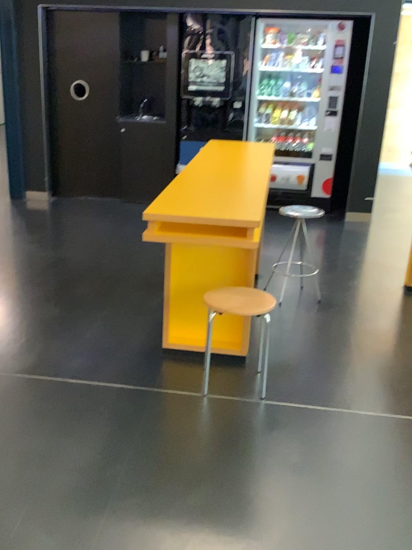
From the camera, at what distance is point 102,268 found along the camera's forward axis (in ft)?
15.8

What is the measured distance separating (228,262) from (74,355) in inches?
37.9

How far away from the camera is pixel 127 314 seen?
4.04 m

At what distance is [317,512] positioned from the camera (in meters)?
2.37

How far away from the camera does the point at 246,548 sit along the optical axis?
2161mm

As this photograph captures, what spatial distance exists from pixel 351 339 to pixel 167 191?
142 centimetres

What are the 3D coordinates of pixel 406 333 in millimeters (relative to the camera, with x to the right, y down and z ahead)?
(1197, 350, 3962)

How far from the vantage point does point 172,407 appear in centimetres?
303

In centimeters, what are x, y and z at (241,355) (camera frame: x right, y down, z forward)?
(19, 44, 357)

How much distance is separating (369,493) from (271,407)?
2.31 ft

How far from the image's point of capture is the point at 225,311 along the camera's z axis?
10.8ft

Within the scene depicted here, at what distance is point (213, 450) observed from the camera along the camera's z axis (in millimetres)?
2708

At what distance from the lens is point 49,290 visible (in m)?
4.35

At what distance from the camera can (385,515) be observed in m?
2.37

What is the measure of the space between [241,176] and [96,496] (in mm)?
1892

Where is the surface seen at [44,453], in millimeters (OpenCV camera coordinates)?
(-658, 725, 2607)
